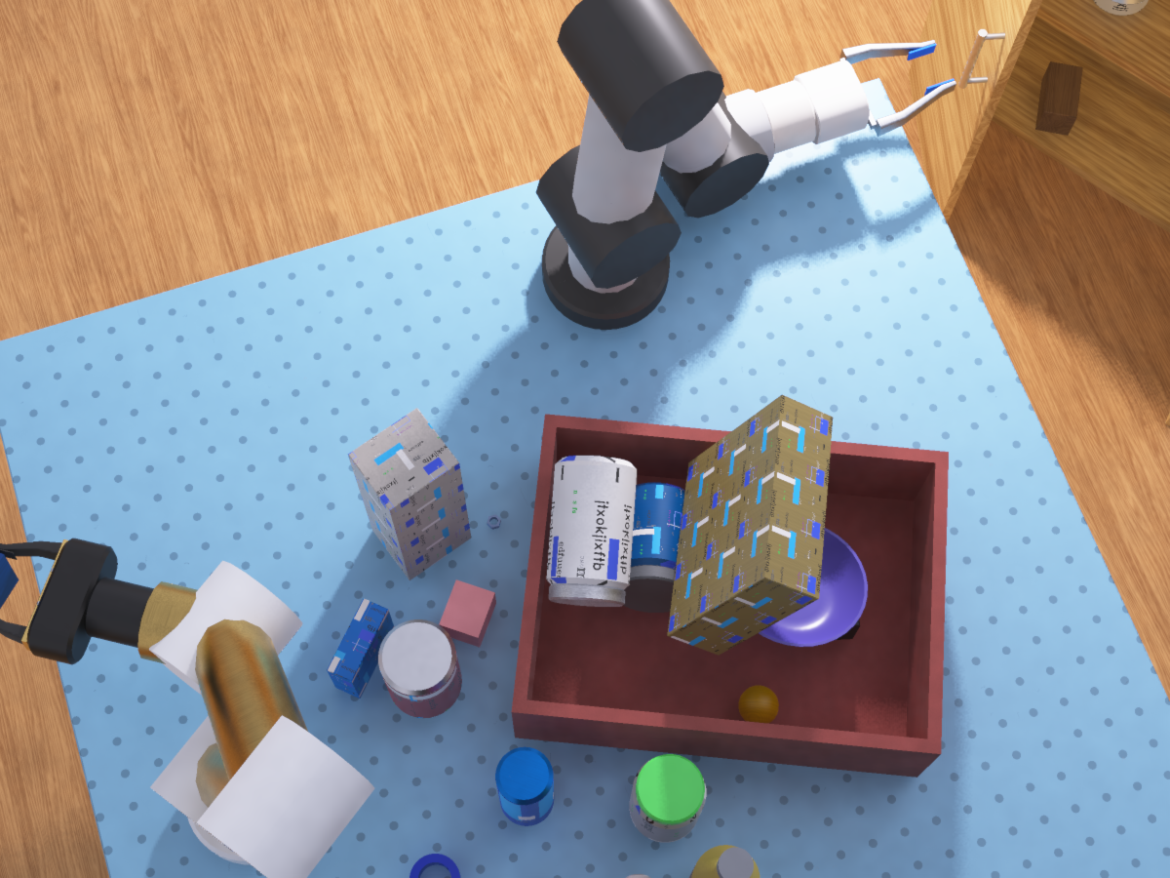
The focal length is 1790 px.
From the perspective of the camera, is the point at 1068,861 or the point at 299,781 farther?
the point at 1068,861

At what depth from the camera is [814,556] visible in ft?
5.214

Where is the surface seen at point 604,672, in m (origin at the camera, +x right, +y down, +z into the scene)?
(0.020, 0.235, 1.797)

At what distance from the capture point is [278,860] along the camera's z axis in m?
1.351

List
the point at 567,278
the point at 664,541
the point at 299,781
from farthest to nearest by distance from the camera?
the point at 567,278 > the point at 664,541 > the point at 299,781

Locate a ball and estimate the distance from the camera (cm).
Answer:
(759, 704), 174.7 cm

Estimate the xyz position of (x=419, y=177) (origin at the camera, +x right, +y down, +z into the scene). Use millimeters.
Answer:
(-252, -399, 2724)

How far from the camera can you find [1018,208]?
2.716 metres

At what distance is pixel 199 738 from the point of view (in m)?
1.589

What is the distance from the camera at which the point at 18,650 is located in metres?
2.456

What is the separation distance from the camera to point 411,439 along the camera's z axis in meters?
1.643

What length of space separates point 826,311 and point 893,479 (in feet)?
0.753

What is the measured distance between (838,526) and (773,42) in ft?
3.934

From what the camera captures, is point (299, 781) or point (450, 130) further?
point (450, 130)

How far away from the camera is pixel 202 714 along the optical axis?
1.780m

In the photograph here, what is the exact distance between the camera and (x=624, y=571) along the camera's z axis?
1.687 metres

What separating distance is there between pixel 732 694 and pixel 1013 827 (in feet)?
0.990

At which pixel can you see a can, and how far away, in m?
[420, 668], 1.687 m

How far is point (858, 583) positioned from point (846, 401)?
23.8cm
